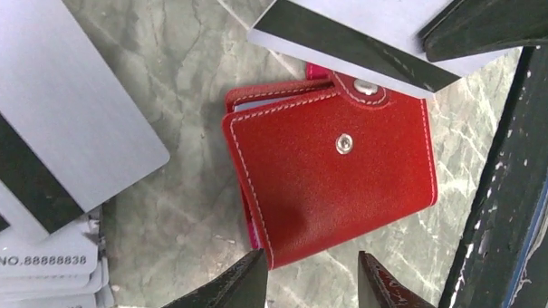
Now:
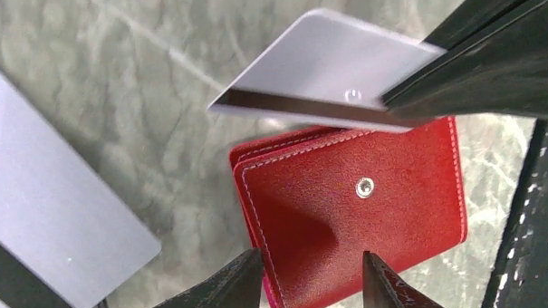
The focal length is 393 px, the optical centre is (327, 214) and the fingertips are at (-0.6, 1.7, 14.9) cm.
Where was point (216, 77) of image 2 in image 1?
[234, 7]
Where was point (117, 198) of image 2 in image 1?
[133, 104]
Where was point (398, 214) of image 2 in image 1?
[374, 171]
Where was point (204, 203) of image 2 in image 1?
[210, 127]
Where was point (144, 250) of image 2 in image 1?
[152, 157]
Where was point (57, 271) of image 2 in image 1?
[65, 162]
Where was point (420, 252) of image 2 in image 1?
[396, 209]
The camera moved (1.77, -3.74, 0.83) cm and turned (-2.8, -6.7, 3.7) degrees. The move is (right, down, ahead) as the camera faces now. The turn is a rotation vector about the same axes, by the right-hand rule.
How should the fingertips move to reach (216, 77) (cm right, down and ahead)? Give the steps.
Match in image 1: (234, 7)
Lens distortion: small
Corrected for the turn = (234, 7) rotated by (2.8, 6.7, -3.7) degrees = (266, -8)
Parallax in y = -8 - 77 = -85 px
Pixels from centre = -8 - 214 = -222 px
Depth = (focal length * move down - pixels from centre * move ahead) / parallax = (393 * (-3.74) - (-222) * 0.83) / (-85) = (-1469.82 - (-184.26)) / (-85) = -1285.56 / (-85) = 15.1 cm
Right of the camera = (x - centre x) * depth / focal length = (216 - 327) * 15.1 / 393 = -4.3 cm
Down from the camera = (y - centre y) * depth / focal length = (77 - 214) * 15.1 / 393 = -5.3 cm
From the fingertips = (right, down, depth) - fingertips = (-4.3, -5.3, 15.1) - (-0.6, 1.7, 14.9) = (-3.7, -7.0, 0.2) cm
Between the fingers? no
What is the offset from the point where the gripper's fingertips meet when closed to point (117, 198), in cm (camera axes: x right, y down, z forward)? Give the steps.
Match in image 1: (133, 104)
Lens distortion: small
Corrected for the turn = (133, 104) rotated by (2.8, 6.7, -3.7) degrees = (178, 100)
Parallax in y = 100 - 198 = -98 px
Pixels from centre = 100 - 214 = -114 px
Depth = (focal length * move down - pixels from centre * move ahead) / parallax = (393 * (-3.74) - (-114) * 0.83) / (-98) = (-1469.82 - (-94.62)) / (-98) = -1375.2 / (-98) = 14.0 cm
Right of the camera = (x - centre x) * depth / focal length = (117 - 327) * 14.0 / 393 = -7.5 cm
Down from the camera = (y - centre y) * depth / focal length = (198 - 214) * 14.0 / 393 = -0.6 cm
From the fingertips = (right, down, depth) - fingertips = (-7.5, -0.6, 14.0) - (-0.6, 1.7, 14.9) = (-6.9, -2.3, -0.9) cm
Between the fingers? no
